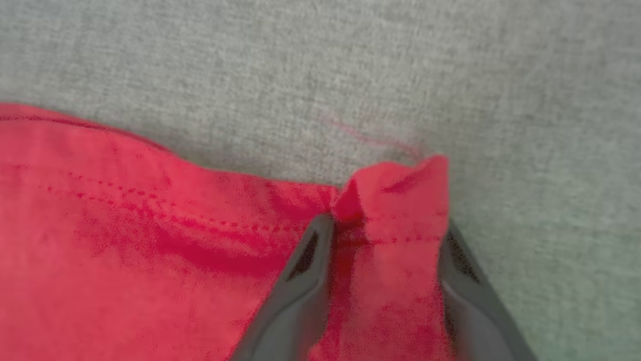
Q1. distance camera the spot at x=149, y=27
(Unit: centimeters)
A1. ~14 centimeters.

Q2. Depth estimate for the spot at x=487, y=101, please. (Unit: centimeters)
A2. ~10 centimeters.

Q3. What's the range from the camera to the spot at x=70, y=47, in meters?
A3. ~0.15 meters.

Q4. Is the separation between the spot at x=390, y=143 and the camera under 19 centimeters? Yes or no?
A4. Yes.

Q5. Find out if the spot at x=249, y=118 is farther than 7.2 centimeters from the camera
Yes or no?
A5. Yes.

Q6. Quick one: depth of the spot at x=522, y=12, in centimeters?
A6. ~10 centimeters.

